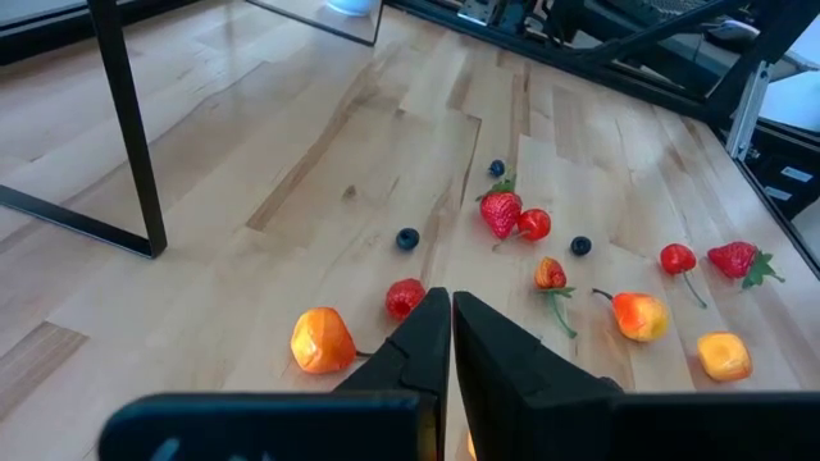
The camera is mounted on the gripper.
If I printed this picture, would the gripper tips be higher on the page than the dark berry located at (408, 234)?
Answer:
No.
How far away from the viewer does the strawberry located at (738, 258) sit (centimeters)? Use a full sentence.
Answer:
The strawberry located at (738, 258) has a depth from the camera of 36.4 centimeters.
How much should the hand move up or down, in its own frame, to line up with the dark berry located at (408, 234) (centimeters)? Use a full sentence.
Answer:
The TCP, moving up or down in the gripper frame to center on the dark berry located at (408, 234), needs to go 4.4 centimeters down.
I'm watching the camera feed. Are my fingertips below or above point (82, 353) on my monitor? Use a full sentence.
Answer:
In the 2D image, the fingertips are above point (82, 353).
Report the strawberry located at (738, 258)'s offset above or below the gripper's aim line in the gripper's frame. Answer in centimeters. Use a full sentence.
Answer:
The up/down move of the end effector in its own frame that lines it up with the strawberry located at (738, 258) is 8.9 centimeters down.
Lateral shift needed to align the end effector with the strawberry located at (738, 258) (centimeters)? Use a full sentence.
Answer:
Measured left/right from the fingertips, the strawberry located at (738, 258) sits 27.7 centimeters right.
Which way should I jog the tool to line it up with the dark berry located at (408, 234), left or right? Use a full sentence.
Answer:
In this image, the dark berry located at (408, 234) sits on the gripper's left.
